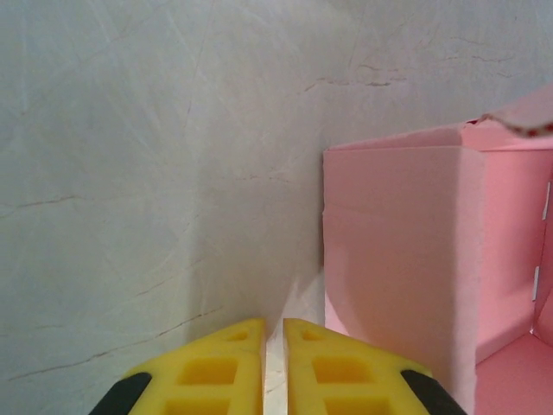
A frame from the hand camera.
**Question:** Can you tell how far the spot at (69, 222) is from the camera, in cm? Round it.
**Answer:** 7

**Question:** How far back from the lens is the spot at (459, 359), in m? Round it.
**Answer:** 0.06

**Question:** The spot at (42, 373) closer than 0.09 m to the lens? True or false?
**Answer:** True

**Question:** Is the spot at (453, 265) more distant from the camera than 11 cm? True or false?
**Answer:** False

